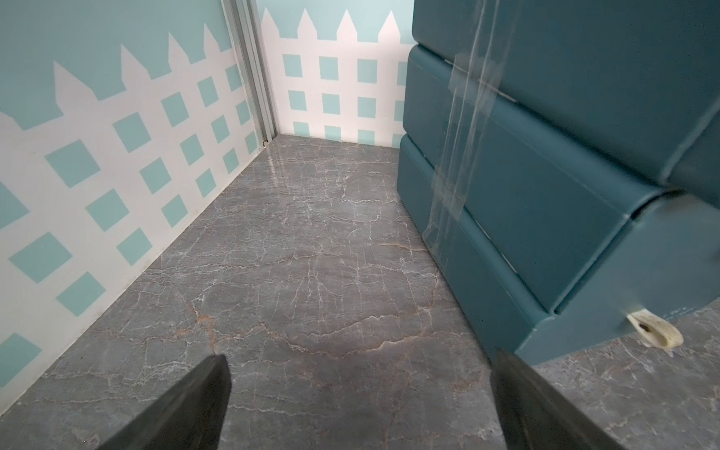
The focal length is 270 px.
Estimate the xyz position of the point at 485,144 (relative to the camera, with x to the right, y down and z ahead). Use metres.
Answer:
(0.073, -0.044, 0.160)

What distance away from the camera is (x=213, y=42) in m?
0.354

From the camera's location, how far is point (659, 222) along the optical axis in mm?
99

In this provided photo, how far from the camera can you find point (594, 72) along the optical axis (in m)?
0.098

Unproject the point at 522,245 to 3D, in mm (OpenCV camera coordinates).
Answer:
(85, 10, 146)

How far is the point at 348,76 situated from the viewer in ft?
1.328

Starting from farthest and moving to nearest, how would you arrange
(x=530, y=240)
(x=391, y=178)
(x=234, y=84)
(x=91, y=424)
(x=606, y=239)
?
(x=234, y=84) > (x=391, y=178) > (x=91, y=424) > (x=530, y=240) > (x=606, y=239)

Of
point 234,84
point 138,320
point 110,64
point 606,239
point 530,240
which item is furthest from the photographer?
point 234,84

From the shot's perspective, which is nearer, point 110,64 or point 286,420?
point 286,420

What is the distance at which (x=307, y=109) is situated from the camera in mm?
451

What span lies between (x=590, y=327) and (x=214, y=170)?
436 mm

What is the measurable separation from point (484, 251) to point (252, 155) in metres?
0.408

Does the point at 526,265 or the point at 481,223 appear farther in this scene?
the point at 481,223

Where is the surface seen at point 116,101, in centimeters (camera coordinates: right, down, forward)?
(-23.7, -11.3, 26.0)

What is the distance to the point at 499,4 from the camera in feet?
0.434

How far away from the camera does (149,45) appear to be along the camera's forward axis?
278 millimetres

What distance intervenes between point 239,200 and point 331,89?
8.54 inches

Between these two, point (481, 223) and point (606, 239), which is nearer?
point (606, 239)

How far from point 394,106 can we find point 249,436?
1.328 ft

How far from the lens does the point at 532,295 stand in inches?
5.87

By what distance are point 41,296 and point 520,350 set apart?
0.374 meters

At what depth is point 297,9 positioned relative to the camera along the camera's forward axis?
1.199 ft

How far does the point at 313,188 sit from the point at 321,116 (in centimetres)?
16.5
